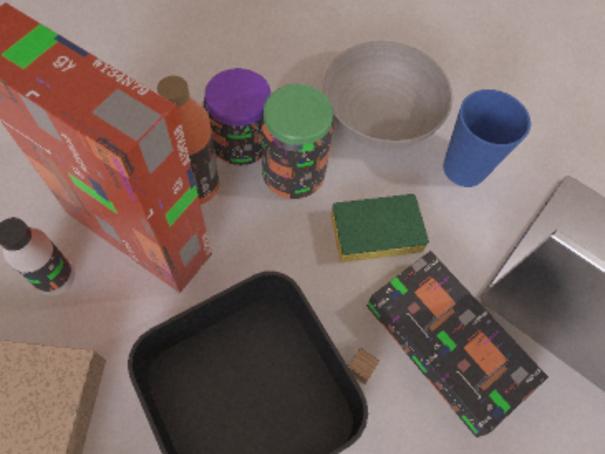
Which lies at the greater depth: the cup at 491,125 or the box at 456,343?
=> cup
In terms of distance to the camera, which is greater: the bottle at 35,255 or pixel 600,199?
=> pixel 600,199
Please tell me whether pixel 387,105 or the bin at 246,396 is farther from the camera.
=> pixel 387,105
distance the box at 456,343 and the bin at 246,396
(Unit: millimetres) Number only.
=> 228
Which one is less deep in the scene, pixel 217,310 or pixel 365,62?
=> pixel 217,310
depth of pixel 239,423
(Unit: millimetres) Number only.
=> 571
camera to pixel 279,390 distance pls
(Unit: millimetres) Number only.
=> 587
